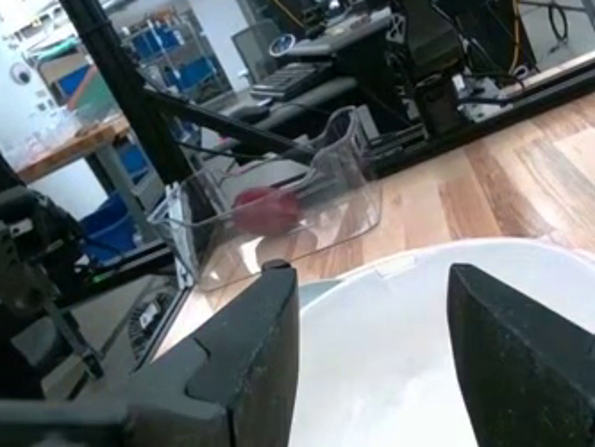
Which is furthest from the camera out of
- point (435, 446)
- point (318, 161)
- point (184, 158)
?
point (184, 158)

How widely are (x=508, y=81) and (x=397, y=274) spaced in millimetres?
652

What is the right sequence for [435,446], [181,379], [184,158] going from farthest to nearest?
[184,158]
[435,446]
[181,379]

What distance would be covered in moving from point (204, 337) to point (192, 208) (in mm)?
765

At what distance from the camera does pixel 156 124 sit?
2.717 ft

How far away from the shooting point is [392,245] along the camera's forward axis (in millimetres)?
591

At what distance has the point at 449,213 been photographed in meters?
0.602

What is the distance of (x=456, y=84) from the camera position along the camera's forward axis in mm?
764

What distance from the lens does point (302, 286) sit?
58.6 centimetres

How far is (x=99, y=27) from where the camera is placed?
0.779 metres

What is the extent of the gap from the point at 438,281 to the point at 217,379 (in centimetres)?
28.2

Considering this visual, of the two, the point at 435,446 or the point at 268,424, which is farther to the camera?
the point at 435,446

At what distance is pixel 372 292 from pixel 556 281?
0.104 m

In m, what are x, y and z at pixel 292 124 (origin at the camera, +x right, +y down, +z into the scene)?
(-0.010, -0.214, 1.236)

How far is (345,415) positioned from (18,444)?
30.1 centimetres

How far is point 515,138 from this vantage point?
709 millimetres

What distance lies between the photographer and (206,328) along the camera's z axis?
78 mm

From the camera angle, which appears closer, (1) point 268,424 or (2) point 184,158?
(1) point 268,424

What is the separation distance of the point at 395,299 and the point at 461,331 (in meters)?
0.244

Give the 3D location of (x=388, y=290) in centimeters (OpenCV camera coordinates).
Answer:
(5.3, 3.9, 33.7)

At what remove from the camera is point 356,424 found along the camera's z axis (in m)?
0.320

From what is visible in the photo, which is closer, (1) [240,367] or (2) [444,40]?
(1) [240,367]

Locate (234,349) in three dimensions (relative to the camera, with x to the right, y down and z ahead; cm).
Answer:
(-0.8, 1.5, 7.2)
